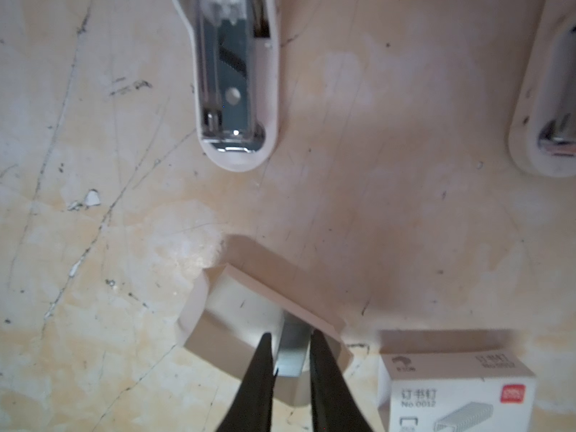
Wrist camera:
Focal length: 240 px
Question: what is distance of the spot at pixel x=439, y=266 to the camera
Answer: 98 mm

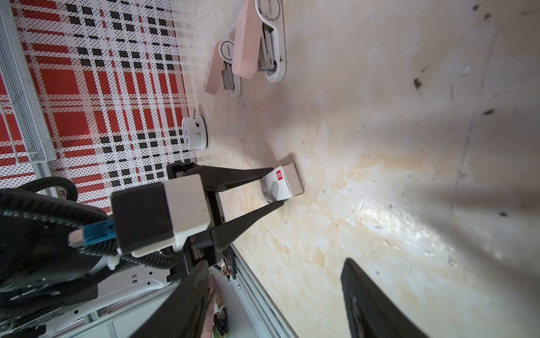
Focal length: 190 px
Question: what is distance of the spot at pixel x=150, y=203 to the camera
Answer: 101 mm

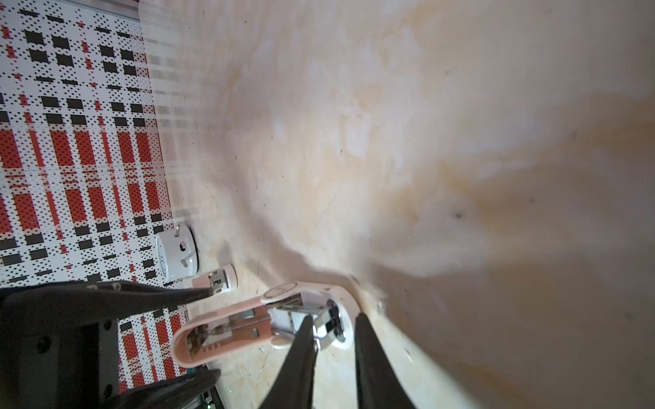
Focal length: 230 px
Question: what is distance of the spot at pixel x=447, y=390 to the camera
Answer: 83 mm

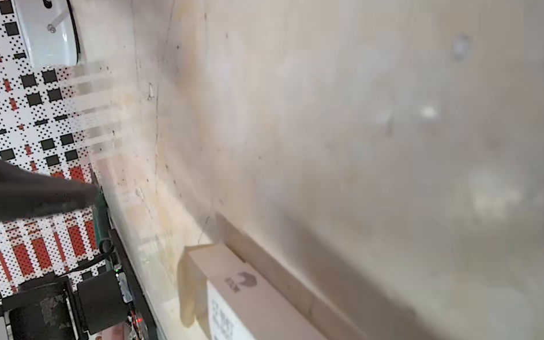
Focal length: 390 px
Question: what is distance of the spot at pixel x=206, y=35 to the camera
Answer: 107 mm

